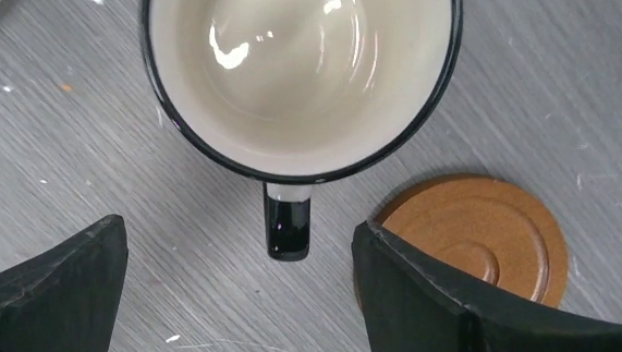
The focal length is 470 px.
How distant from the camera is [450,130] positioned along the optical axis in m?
0.25

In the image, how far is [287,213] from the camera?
0.492ft

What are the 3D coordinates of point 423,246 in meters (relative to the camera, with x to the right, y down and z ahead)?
(0.056, 0.036, 0.251)

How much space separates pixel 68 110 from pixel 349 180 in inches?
5.80

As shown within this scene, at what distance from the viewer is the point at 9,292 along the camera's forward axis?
0.08 meters

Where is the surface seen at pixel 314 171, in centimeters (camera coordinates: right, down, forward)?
(0.1, -0.1, 13.8)

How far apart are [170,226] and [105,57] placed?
0.09 metres

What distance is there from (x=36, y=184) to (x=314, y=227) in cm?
14.7

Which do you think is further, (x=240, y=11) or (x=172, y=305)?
(x=172, y=305)

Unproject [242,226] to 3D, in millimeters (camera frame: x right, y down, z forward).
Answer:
(-37, 26, 247)

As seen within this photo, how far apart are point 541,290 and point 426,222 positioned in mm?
74

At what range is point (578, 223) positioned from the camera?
0.887 ft

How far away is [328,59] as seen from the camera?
8.78 inches

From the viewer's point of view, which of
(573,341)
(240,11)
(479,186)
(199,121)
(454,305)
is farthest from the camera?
(479,186)

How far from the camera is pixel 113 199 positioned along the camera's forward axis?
23.5cm

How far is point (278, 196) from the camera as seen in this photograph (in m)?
0.15

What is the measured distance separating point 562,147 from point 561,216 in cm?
3.7

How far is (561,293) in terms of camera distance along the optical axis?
0.27 metres

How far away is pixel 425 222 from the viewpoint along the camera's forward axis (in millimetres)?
249

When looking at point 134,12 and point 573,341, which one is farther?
point 134,12

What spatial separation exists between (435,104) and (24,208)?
210 millimetres

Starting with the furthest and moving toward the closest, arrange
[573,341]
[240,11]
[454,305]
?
[240,11] → [454,305] → [573,341]

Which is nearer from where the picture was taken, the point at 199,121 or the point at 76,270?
the point at 76,270
